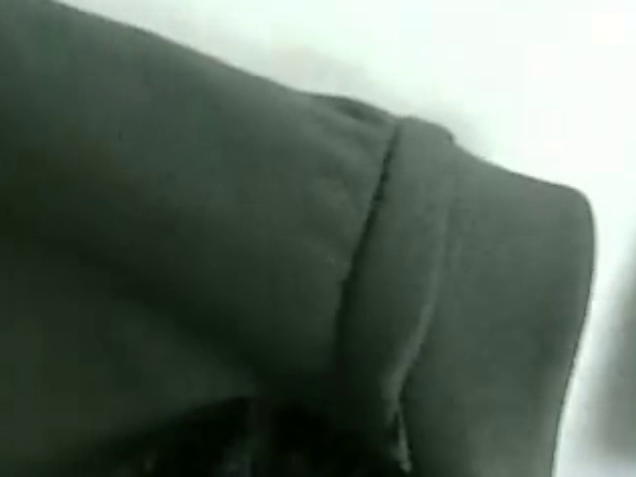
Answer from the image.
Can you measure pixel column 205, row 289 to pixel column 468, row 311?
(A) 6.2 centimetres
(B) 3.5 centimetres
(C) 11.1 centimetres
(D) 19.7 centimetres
(B) 3.5 centimetres

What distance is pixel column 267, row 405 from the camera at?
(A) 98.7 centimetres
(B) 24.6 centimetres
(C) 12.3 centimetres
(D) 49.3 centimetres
(C) 12.3 centimetres

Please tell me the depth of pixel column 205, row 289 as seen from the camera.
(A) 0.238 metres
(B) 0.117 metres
(B) 0.117 metres

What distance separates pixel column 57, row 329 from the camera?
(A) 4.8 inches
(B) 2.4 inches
(A) 4.8 inches

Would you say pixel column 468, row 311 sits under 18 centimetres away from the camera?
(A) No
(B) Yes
(B) Yes

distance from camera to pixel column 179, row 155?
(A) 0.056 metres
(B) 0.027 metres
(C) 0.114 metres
(C) 0.114 metres

